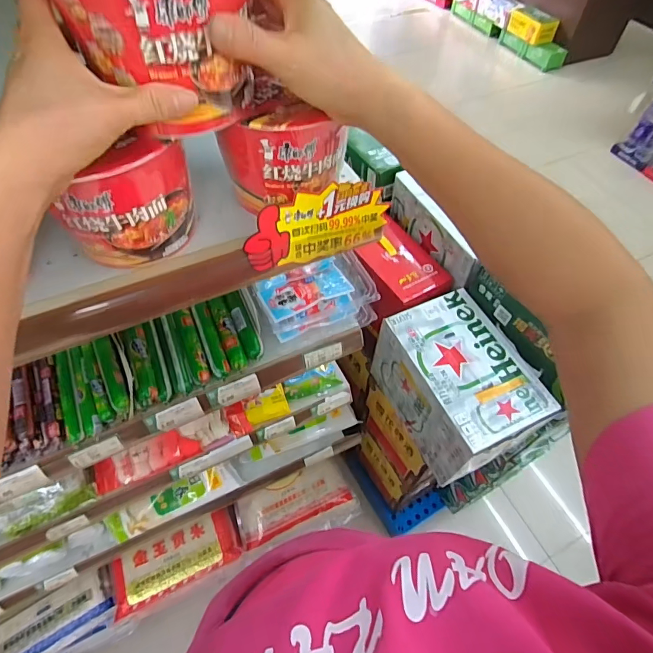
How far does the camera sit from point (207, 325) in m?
0.61

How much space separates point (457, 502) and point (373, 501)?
27.7cm

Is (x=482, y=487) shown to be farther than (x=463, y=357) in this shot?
Yes

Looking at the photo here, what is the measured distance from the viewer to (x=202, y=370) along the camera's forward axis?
1.842ft

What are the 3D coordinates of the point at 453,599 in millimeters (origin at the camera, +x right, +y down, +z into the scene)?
(71, 153, 239)

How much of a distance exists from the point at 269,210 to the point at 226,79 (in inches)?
4.22

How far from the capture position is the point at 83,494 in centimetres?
66.1

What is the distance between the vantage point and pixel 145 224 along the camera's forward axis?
0.33 meters

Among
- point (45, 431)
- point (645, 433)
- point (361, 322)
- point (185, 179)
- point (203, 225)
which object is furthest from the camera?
point (361, 322)

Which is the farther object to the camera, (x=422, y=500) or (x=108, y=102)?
(x=422, y=500)

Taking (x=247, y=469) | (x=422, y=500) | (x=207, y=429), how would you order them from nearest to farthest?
(x=207, y=429) < (x=247, y=469) < (x=422, y=500)

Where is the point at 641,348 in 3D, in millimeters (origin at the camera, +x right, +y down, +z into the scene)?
(206, 14, 278)

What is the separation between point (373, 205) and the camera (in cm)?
41.1

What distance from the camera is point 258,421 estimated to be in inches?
28.86

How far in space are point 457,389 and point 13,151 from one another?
633 millimetres

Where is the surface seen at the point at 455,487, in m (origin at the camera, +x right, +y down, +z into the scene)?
(0.369, 0.460, 1.217)

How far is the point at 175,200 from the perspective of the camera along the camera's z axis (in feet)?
1.13

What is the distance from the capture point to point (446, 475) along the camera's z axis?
74.9 cm

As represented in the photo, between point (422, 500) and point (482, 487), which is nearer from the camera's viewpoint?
point (482, 487)

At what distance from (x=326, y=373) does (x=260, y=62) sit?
593mm

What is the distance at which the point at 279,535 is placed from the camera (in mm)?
1028

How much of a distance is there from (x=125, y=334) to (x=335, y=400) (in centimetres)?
38.3

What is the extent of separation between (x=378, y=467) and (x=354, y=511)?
0.624ft
